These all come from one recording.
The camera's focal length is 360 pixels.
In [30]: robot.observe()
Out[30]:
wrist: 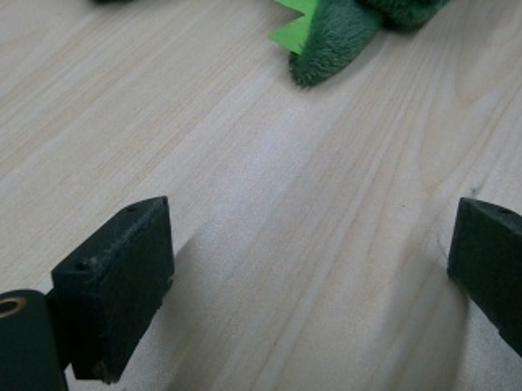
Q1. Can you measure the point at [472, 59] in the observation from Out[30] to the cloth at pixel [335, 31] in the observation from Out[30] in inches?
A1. The direct distance between the point at [472, 59] in the observation from Out[30] and the cloth at pixel [335, 31] in the observation from Out[30] works out to 2.4 inches.

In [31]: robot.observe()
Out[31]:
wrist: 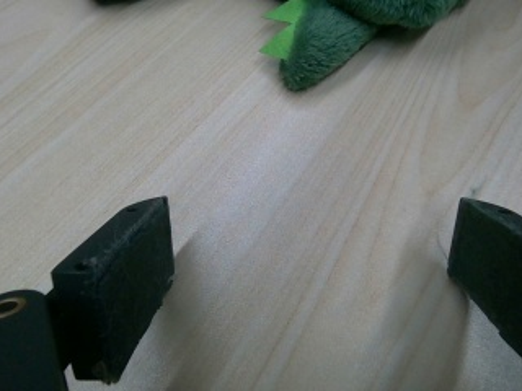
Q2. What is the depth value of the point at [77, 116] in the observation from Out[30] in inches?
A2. The point at [77, 116] in the observation from Out[30] appears at a camera distance of 5.3 inches.

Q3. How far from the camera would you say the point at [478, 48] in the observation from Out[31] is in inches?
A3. The distance from the camera to the point at [478, 48] in the observation from Out[31] comes out to 5.6 inches.

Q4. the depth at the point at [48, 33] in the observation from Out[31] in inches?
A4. The point at [48, 33] in the observation from Out[31] lies at roughly 6.2 inches from the camera.

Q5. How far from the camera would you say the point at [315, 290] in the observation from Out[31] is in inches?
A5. From the lens, the point at [315, 290] in the observation from Out[31] is about 3.9 inches away.

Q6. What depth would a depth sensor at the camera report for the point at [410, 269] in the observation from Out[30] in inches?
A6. The point at [410, 269] in the observation from Out[30] appears at a camera distance of 4.0 inches.

